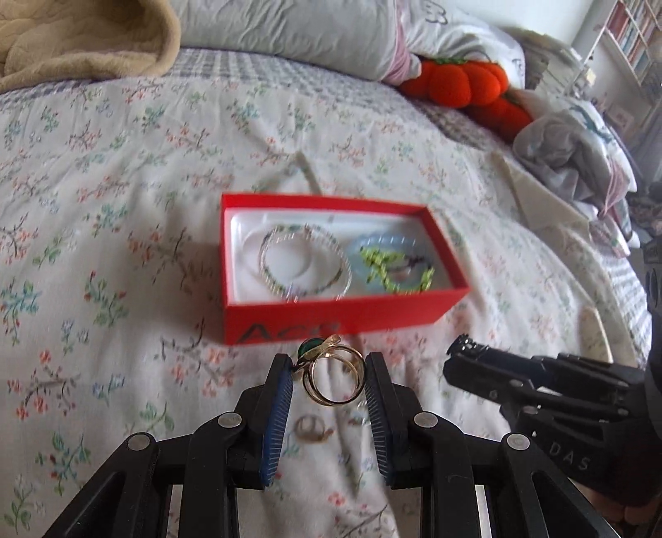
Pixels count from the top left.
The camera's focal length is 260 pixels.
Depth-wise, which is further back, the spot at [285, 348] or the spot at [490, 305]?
the spot at [490, 305]
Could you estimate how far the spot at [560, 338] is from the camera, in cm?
approx. 31.0 cm
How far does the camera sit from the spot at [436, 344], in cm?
approx. 24.7 cm
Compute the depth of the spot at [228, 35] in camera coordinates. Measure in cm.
approx. 47.6 cm
